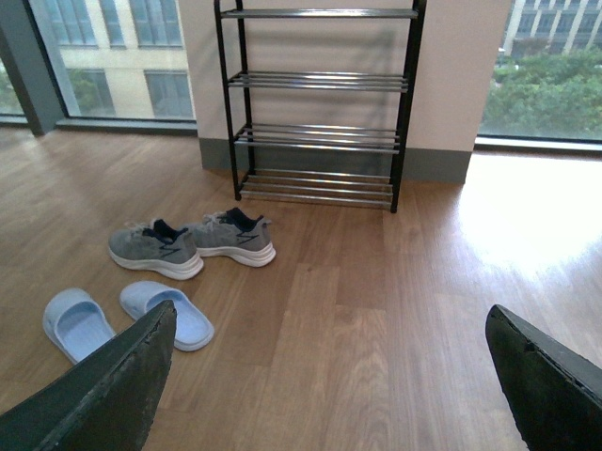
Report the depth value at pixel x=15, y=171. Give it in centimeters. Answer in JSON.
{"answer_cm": 141.9}

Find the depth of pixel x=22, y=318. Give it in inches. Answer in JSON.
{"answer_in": 31.0}

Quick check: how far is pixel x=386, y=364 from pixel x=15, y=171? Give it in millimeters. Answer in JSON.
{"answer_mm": 1523}

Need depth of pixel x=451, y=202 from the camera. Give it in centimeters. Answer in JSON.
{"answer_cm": 121.3}

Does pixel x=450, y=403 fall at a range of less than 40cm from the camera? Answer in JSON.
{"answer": false}

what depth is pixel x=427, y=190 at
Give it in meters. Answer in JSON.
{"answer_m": 1.285}

